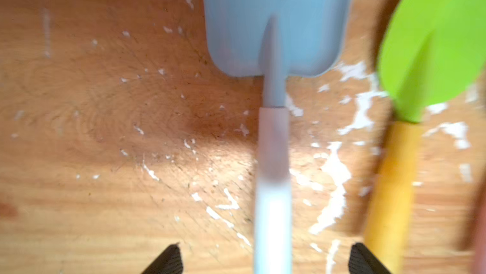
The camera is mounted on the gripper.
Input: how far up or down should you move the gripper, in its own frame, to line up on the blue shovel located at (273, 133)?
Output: Up 1.3 inches.
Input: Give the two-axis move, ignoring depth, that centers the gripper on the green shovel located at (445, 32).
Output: Right 4.3 inches; up 3.1 inches.
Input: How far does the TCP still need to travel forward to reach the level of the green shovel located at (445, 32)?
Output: 3.1 inches.
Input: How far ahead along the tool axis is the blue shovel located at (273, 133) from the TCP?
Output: 1.8 inches.
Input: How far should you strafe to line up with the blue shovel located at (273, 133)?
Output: Right 0.2 inches.
